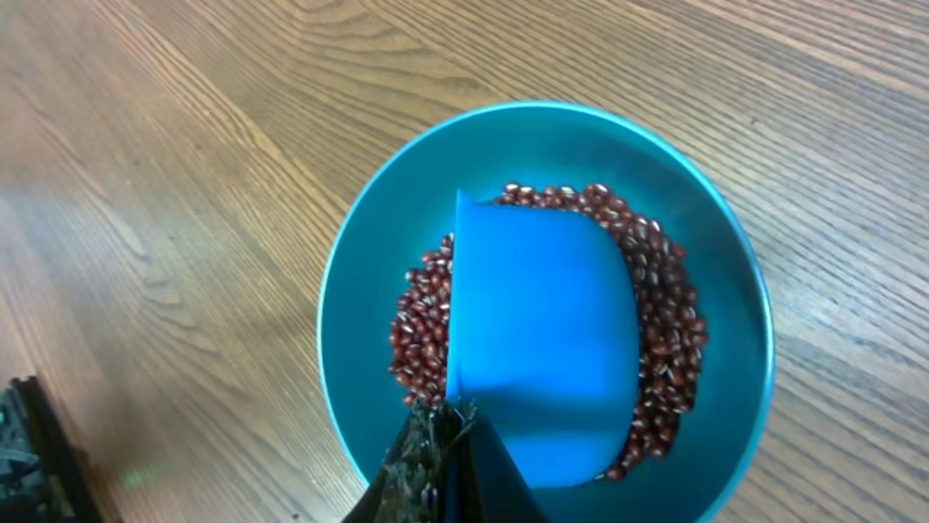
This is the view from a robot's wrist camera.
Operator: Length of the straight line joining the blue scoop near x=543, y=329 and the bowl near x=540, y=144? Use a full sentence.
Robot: A straight line from the blue scoop near x=543, y=329 to the bowl near x=540, y=144 would be 10.7 centimeters long.
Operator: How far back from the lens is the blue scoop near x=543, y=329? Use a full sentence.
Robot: The depth of the blue scoop near x=543, y=329 is 10.7 centimeters.
